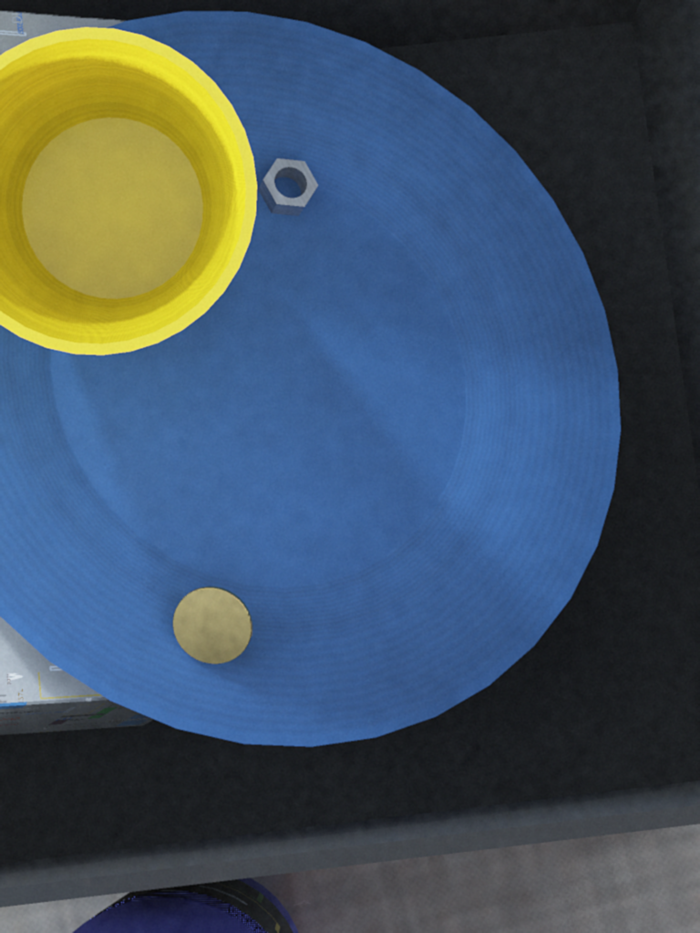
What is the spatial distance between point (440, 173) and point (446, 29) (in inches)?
4.14

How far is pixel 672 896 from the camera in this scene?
72.9 centimetres

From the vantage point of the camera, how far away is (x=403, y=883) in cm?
72.8

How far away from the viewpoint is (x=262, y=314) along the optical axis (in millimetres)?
649

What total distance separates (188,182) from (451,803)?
0.833ft

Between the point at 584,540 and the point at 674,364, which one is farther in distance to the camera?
the point at 674,364

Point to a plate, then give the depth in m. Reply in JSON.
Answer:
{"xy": [324, 422], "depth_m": 0.646}

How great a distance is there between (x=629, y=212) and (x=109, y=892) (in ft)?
1.203

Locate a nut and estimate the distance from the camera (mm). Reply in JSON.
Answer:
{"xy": [292, 172], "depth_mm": 660}

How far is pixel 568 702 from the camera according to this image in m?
0.735

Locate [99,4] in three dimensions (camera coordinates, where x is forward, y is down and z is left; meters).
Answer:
(0.696, -0.161, 0.087)

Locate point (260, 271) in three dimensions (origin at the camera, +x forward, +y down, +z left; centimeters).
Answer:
(65.2, -6.3, 2.9)

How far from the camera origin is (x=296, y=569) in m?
0.629

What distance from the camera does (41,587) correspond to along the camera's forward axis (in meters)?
0.589

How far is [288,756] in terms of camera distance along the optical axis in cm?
73.1

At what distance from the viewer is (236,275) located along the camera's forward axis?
2.129ft

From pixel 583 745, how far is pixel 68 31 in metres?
0.336

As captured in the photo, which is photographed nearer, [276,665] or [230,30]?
[276,665]

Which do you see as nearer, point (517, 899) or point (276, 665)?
point (276, 665)
